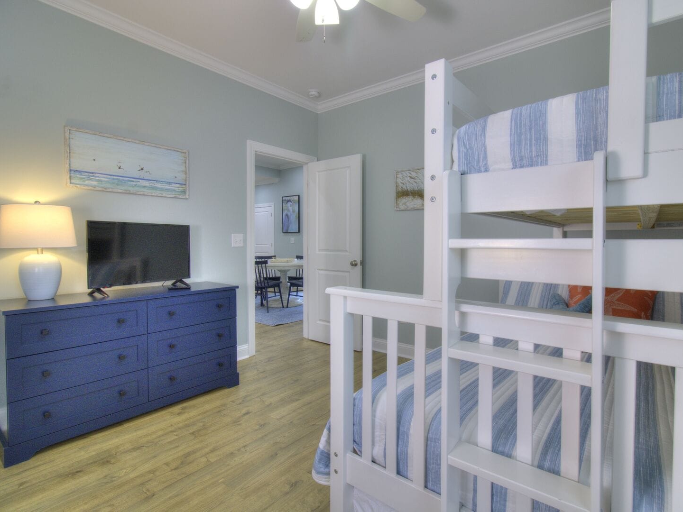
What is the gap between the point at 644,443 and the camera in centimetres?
85

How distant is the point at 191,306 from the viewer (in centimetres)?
247

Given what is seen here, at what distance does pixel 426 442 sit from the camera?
1.00 metres

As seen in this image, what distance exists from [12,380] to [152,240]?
1083 mm

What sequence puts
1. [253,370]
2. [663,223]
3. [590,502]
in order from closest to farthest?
[590,502] → [663,223] → [253,370]

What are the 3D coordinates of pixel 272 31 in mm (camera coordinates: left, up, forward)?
(489, 1628, 2552)

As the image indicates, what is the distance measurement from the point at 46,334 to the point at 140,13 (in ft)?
6.96

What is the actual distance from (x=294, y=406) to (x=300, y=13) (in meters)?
2.38

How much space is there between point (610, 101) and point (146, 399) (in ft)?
8.77

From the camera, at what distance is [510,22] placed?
238 centimetres

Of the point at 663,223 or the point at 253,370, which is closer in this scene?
the point at 663,223

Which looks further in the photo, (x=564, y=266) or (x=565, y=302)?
(x=565, y=302)

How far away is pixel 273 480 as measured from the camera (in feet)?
5.34

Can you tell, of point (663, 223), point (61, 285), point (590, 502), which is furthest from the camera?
point (61, 285)

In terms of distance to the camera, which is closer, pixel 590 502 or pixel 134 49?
pixel 590 502

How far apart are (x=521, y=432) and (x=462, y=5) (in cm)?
249

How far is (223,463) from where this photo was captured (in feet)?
5.76

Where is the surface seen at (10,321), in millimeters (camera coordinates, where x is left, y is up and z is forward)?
(1606, -320, 1786)

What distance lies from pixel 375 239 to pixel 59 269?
2.42 meters

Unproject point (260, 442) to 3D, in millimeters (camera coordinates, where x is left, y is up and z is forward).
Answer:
(438, -1022, 1936)

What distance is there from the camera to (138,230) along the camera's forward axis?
2.48m

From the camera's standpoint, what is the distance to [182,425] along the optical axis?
84.4 inches

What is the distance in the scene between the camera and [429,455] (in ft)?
3.26
